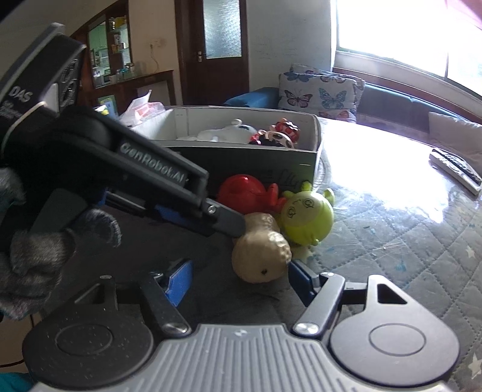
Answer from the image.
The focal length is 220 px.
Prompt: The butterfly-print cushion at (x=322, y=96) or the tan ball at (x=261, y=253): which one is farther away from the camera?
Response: The butterfly-print cushion.

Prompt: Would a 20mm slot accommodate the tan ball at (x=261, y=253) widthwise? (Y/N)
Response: N.

